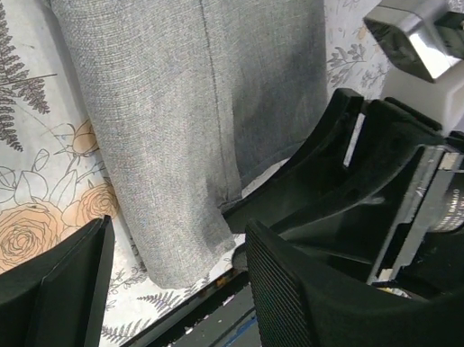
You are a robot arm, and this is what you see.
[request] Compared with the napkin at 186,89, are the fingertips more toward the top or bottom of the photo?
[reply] Bottom.
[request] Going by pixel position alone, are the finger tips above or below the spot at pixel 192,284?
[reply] Above.
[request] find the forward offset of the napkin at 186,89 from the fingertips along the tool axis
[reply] 0.077 m.
